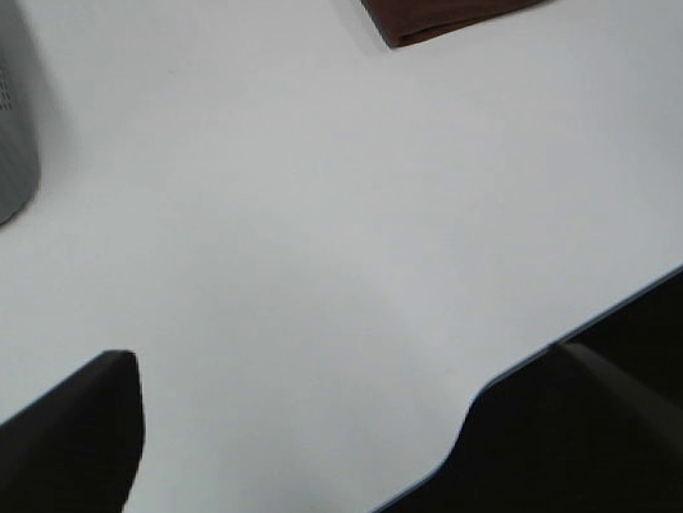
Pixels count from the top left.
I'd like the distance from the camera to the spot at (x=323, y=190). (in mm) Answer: 437
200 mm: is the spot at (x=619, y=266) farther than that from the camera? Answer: Yes.
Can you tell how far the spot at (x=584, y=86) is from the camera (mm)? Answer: 477
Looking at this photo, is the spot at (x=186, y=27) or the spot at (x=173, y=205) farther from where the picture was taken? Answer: spot at (x=186, y=27)
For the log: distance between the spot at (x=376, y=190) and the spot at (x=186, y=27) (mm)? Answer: 227
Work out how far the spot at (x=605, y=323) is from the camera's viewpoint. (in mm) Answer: 406
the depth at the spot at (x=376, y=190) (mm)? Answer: 436
